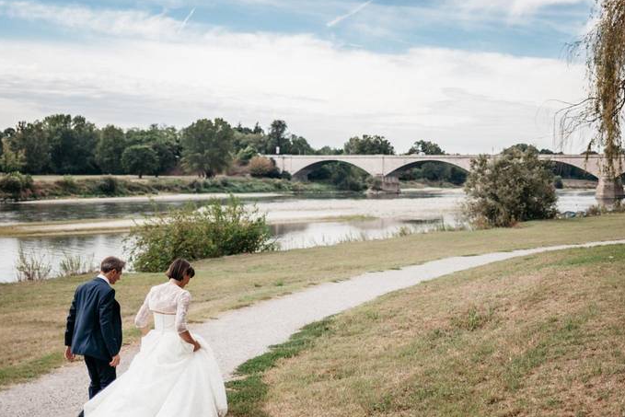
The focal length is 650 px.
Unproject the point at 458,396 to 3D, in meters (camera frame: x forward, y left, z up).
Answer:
(7.78, -1.80, -2.31)

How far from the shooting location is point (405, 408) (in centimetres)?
781

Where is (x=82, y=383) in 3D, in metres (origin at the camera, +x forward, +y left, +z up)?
(10.21, 3.57, -2.73)

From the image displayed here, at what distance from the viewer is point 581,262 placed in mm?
13680

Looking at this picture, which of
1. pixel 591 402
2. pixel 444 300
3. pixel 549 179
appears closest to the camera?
pixel 591 402

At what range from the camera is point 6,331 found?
1420 centimetres

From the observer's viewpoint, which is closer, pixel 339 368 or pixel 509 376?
pixel 509 376

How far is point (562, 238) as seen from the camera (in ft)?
87.0

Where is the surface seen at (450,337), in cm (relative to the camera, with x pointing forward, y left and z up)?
(1019, -222, -207)

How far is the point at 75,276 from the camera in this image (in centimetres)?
2296

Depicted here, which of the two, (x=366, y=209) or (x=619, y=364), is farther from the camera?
(x=366, y=209)

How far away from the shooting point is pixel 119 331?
7586mm

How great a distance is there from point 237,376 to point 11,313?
887cm

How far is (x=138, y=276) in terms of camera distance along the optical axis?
2218 centimetres

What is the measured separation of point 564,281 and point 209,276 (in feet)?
42.9

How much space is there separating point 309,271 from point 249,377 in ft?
39.7

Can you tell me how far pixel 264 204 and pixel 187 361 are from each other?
2654 inches

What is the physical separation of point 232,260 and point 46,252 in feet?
38.5

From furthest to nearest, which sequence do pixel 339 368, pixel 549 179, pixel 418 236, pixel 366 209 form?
1. pixel 366 209
2. pixel 549 179
3. pixel 418 236
4. pixel 339 368

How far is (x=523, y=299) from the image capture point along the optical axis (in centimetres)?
1079

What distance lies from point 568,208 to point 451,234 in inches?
1203

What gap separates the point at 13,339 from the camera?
13465mm
